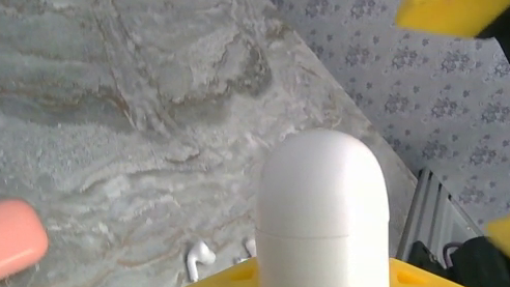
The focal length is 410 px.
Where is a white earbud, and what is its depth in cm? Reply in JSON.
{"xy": [200, 254], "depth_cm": 33.8}
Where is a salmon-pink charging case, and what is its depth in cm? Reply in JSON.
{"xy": [16, 241], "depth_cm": 23.9}
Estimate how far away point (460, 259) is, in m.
0.437
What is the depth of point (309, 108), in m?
0.599
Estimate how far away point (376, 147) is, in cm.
68.9
